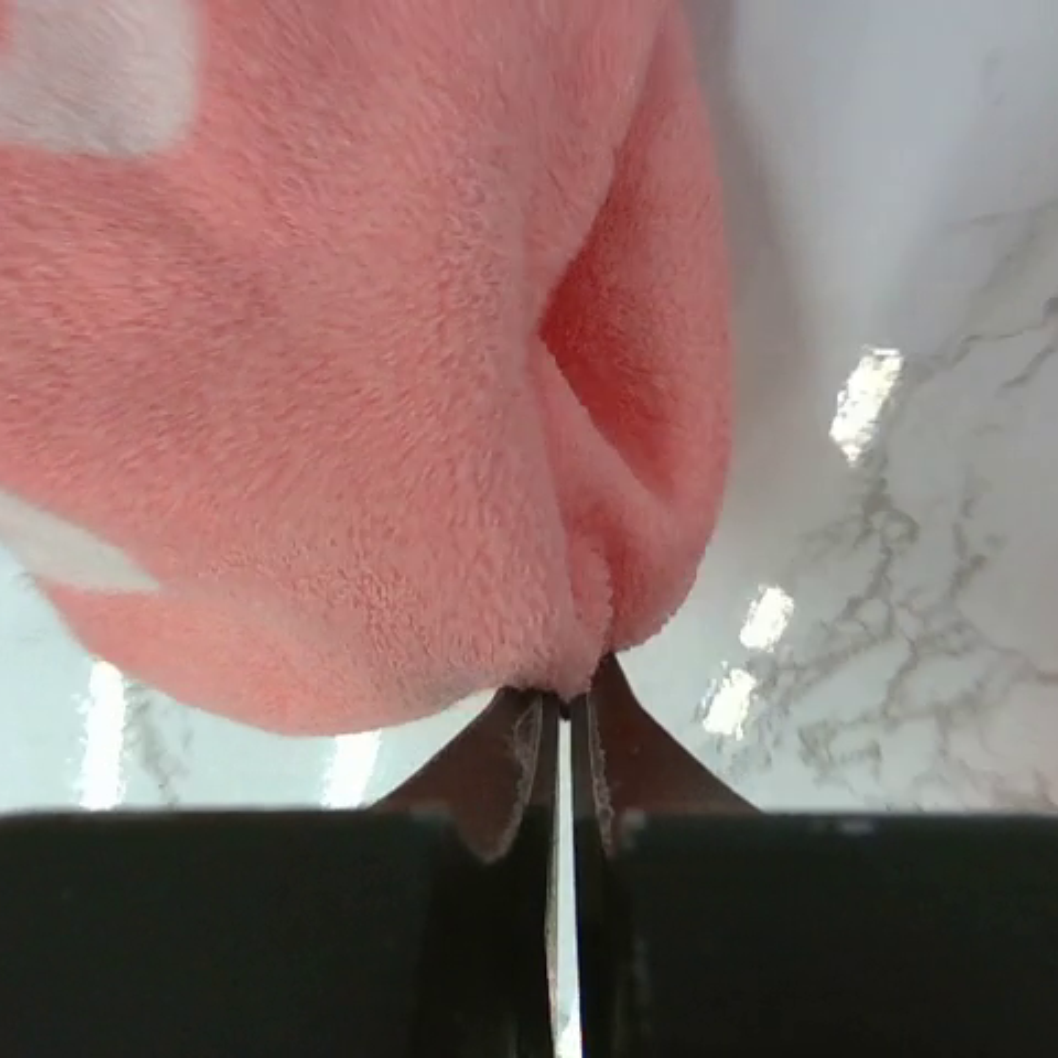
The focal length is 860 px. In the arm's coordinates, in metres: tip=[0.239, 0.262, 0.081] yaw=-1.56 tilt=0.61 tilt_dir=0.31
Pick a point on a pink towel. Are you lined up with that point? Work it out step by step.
Pink towel: pixel (305, 318)
Going straight down, the gripper lands at: (617, 550)
Offset right in the picture ≈ -0.031 m
Offset up in the picture ≈ 0.056 m
Picture right, in the arm's axes = (cos(yaw), sin(yaw)) = (cos(-1.56), sin(-1.56)) = (0.011, -1.000)
Picture up, in the arm's axes = (-sin(yaw), cos(yaw)) = (1.000, 0.011)
Move = offset right × picture right + offset up × picture up = -0.031 × (0.011, -1.000) + 0.056 × (1.000, 0.011) = (0.056, 0.032) m
Target = tip + move = (0.239, 0.262) + (0.056, 0.032) = (0.295, 0.294) m
Distance to move = √(0.056² + 0.032²) = 0.064 m
Lined up (within 0.02 m)? 0.064 ≥ 0.02, so no
